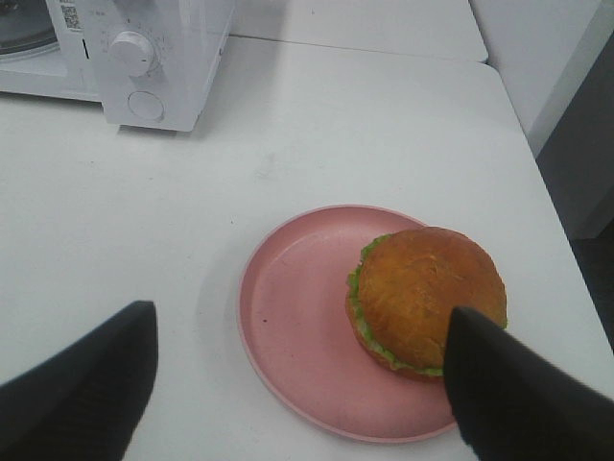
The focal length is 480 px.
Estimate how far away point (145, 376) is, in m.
0.105
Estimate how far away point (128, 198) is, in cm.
46.7
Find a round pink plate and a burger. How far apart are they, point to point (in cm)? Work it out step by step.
Round pink plate: pixel (297, 318), depth ≈ 38.8 cm
Burger: pixel (426, 292), depth ≈ 30.6 cm
Gap across the image ≈ 9.0 cm
Depth gap = 38.8 − 30.6 = 8.2 cm
Distance = √(gap across the image² + depth gap²) = √(9.0² + 8.2²) = 12.2 cm
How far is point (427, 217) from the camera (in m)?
0.479
